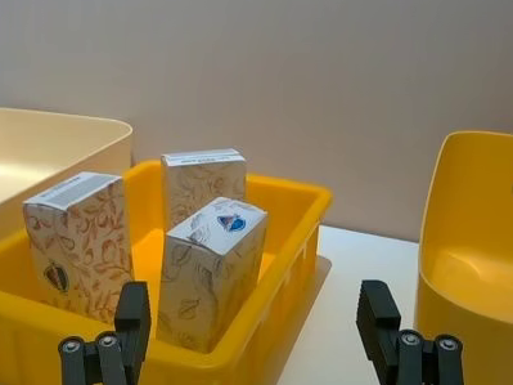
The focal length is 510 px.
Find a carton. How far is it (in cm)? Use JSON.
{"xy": [75, 222], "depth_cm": 30.5}
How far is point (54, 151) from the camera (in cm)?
61.4
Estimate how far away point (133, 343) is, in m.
0.15
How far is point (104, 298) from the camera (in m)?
0.34
